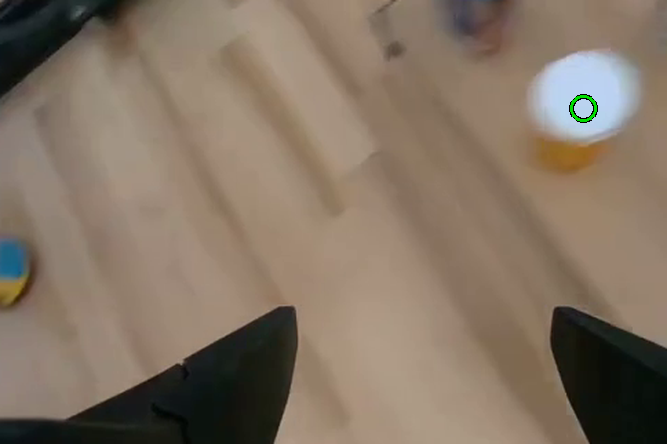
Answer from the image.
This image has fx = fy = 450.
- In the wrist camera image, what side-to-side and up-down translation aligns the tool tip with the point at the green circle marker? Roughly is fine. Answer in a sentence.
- Adjust 9 centimeters right and 4 centimeters up.
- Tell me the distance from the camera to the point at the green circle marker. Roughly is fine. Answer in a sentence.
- The point at the green circle marker sits about 22 centimeters away.
